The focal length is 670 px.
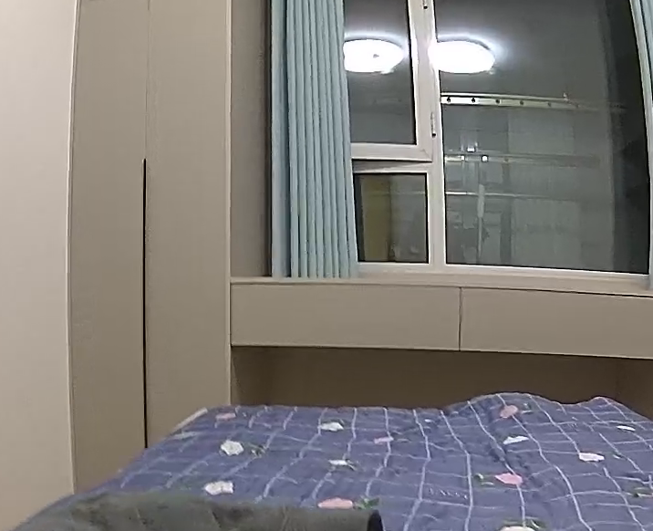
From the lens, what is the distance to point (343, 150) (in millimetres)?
2524

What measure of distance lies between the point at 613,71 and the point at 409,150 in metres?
1.04

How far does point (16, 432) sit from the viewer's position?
5.805 feet

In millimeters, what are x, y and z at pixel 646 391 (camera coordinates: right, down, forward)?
(1022, 348, 1975)

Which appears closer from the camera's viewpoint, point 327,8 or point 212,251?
point 212,251

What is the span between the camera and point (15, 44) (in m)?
1.83

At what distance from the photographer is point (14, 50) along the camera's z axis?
1826 mm

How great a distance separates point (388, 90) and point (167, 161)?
1055 mm

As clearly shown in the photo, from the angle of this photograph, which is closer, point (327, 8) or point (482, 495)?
point (482, 495)

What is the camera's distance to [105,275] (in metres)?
2.12

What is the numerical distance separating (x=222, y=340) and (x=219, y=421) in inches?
29.17

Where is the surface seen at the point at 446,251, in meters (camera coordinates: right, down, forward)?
(0.481, -0.067, 2.732)

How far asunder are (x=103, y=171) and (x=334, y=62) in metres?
0.98

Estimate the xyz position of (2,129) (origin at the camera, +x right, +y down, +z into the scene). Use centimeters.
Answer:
(-89.7, -42.7, 177.0)

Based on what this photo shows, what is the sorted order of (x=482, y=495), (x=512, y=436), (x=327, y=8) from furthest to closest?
(x=327, y=8)
(x=512, y=436)
(x=482, y=495)

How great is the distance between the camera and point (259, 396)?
225.9cm

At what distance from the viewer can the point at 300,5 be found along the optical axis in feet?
8.46

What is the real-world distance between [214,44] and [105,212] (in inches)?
25.87

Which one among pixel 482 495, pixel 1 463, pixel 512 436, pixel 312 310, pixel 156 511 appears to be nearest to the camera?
pixel 156 511

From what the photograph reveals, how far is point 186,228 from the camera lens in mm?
2102

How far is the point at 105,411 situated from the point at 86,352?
0.672ft

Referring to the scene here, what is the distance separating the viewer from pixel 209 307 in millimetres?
2075

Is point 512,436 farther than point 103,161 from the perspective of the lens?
No
